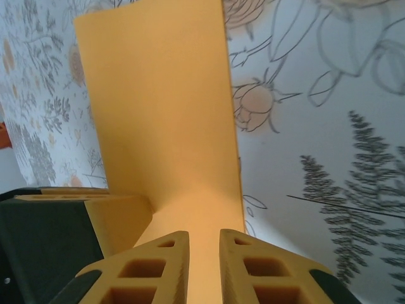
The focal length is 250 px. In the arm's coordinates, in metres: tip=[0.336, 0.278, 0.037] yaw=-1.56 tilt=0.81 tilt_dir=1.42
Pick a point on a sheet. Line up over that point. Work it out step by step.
Sheet: pixel (158, 108)
Going straight down, the gripper lands at: (239, 219)
Gap right in the image ≈ -0.049 m
Gap up in the image ≈ 0.044 m
Image right, in the arm's axes = (cos(yaw), sin(yaw)) = (cos(-1.56), sin(-1.56)) = (0.011, -1.000)
Image up, in the arm's axes = (-sin(yaw), cos(yaw)) = (1.000, 0.011)
Move = gap right × image right + gap up × image up = -0.049 × (0.011, -1.000) + 0.044 × (1.000, 0.011) = (0.043, 0.049) m
Goal = tip + move = (0.336, 0.278) + (0.043, 0.049) = (0.379, 0.327) m
Distance to move = √(0.043² + 0.049²) = 0.065 m
Lined up before the move (within 0.02 m)? 0.065 ≥ 0.02, so no
